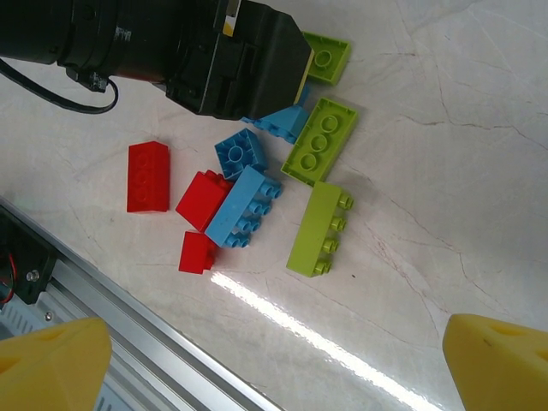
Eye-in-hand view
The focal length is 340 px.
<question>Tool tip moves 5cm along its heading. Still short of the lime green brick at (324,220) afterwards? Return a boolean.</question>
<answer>True</answer>
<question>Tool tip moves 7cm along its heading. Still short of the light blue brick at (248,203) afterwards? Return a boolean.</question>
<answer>True</answer>
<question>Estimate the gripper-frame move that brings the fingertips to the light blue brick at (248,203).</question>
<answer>Left: 1.8cm / down: 3.5cm / forward: 15.6cm</answer>
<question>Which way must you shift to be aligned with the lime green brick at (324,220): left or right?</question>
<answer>Right</answer>
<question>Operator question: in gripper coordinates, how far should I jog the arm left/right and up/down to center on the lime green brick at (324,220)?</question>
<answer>Right: 3.4cm / down: 3.4cm</answer>
